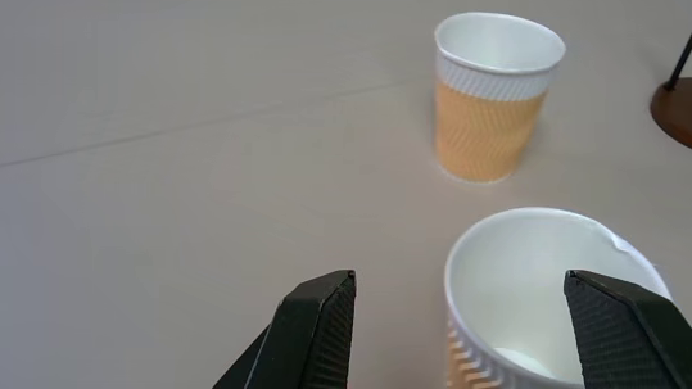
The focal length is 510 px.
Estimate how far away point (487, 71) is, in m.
0.27
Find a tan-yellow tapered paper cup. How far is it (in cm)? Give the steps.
Pixel: (492, 123)
Edges: (500, 14), (500, 177)
Span in pixels = 177 - 14 = 163 px
Physical span: about 10.0 cm
Depth = focal length * physical span / span in pixels = 510 * 10.0 / 163 = 31.3 cm
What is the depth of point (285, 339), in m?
0.07
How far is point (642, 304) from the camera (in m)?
0.08
